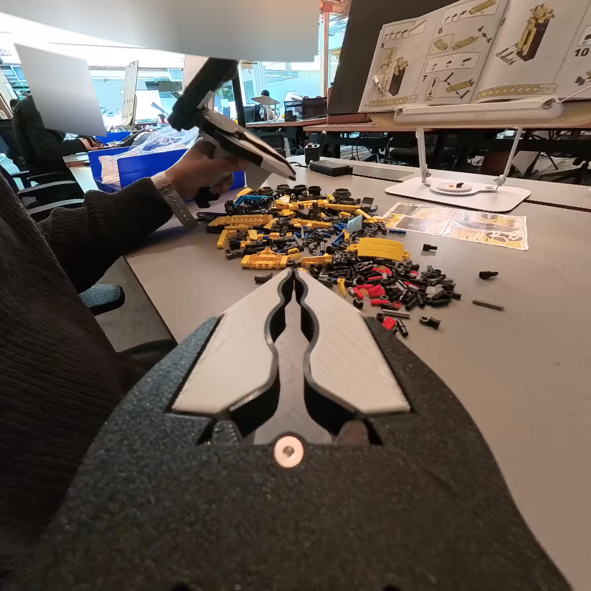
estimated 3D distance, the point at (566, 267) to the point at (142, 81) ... 651 centimetres
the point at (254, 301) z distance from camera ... 11 centimetres
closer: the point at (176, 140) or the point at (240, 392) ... the point at (240, 392)
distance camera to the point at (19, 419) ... 13 centimetres
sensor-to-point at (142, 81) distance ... 451 centimetres
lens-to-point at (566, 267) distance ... 27 centimetres
